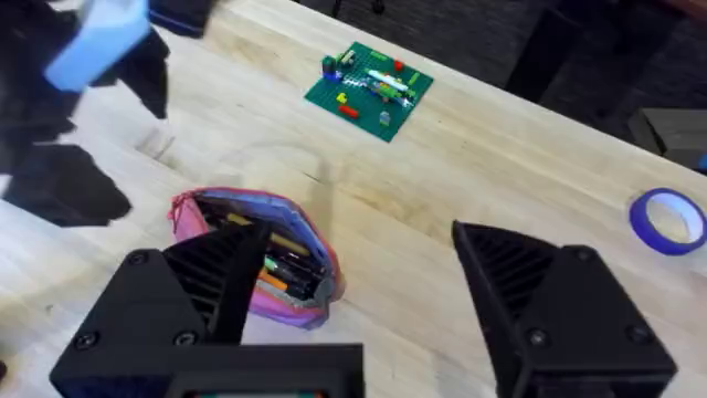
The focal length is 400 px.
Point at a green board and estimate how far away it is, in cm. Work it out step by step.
Location: (370, 90)
Edges: (322, 64), (412, 111)
Apparent size = √((412 − 322)² + (111 − 64)²) = 102 px
Real size ≈ 16.6 cm
Depth = focal length × real size / apparent size = 400 × 16.6 / 102 = 65.1 cm
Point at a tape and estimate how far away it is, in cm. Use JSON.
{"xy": [666, 219], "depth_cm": 59.1}
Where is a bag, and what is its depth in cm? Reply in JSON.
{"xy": [296, 272], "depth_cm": 48.3}
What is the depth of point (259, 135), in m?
0.620
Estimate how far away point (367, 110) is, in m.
0.651
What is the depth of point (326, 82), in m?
0.675
